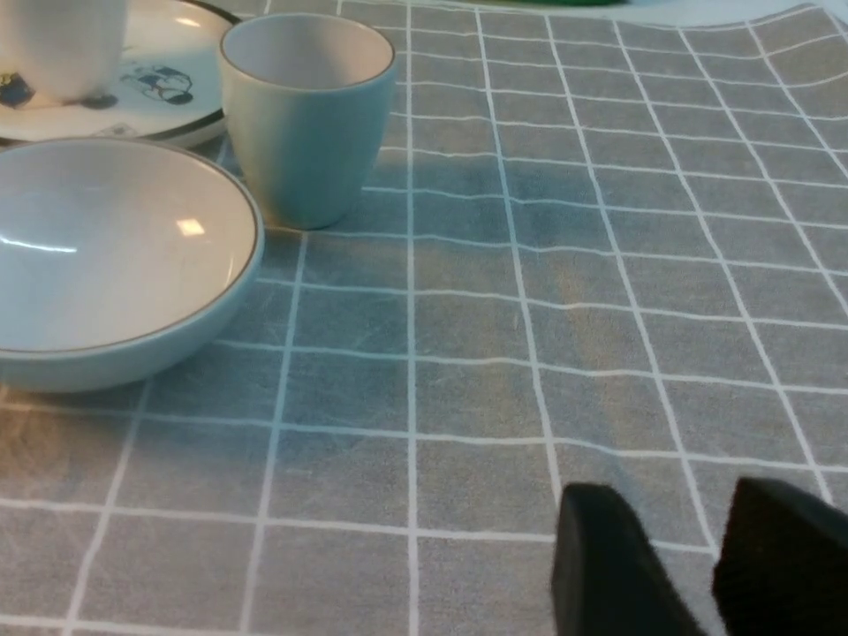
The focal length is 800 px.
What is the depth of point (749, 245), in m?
0.39
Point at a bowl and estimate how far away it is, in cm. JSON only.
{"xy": [67, 261], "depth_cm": 32.9}
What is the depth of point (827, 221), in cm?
41.1
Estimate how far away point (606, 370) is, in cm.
31.9
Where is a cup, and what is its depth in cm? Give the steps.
Position in the image: (306, 64)
Edge pixels: (226, 121), (386, 121)
Size in the image = 386 - 226 = 160 px
True size ≈ 6.7 cm
Distance from the camera = focal length * true size / size in the image = 800 * 6.7 / 160 = 33.5 cm
